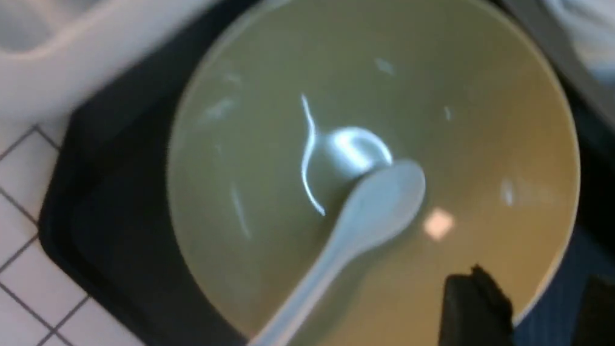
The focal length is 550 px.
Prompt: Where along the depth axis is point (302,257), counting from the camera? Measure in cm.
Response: Approx. 33.6 cm

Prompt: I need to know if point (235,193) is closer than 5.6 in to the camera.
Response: No

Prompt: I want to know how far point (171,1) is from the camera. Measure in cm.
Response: Approx. 21.6 cm

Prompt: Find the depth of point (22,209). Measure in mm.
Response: Approx. 343 mm

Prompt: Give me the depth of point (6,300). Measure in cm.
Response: Approx. 34.1 cm

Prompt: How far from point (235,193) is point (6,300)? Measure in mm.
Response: Approx. 154 mm

